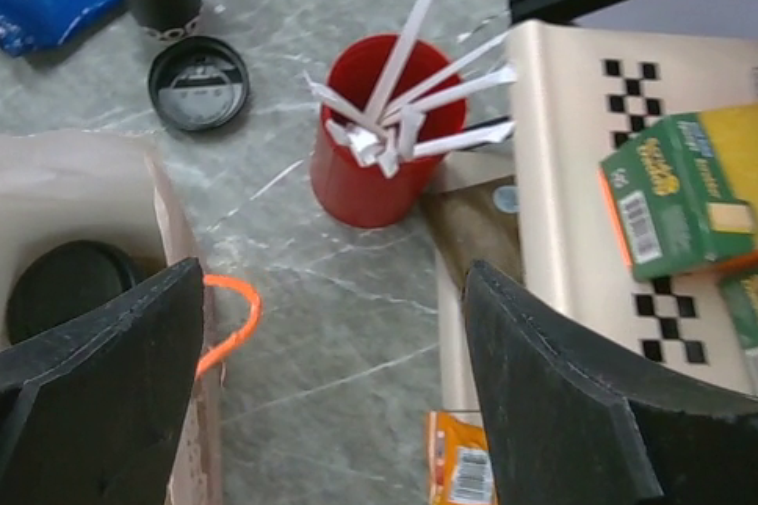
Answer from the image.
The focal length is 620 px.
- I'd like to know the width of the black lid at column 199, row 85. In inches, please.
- That'd be about 3.5 inches.
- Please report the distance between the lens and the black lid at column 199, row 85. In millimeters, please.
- About 580 millimeters from the camera.
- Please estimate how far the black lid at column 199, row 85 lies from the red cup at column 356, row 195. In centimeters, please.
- My estimate is 20.1 centimeters.
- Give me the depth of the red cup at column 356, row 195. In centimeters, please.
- About 49.2 centimeters from the camera.
